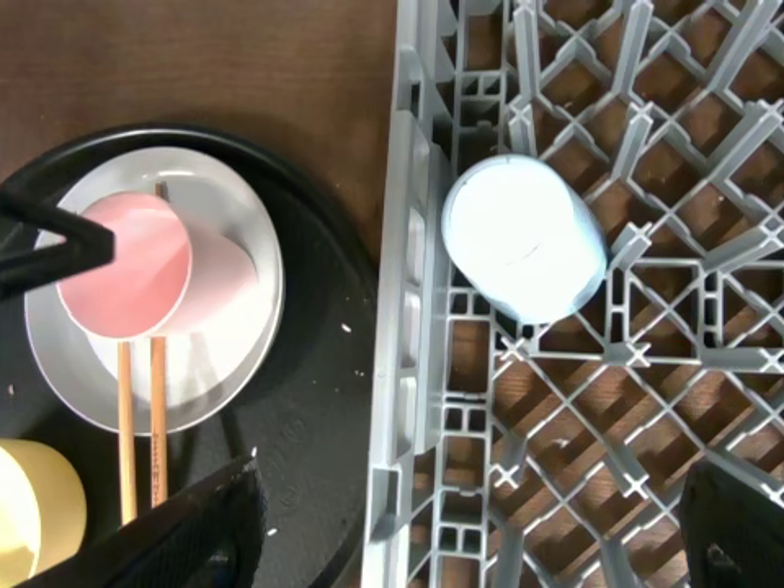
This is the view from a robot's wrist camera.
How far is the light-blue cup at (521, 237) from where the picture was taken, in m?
Approximately 0.219 m.
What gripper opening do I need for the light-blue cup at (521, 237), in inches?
Approximately 2.2 in.
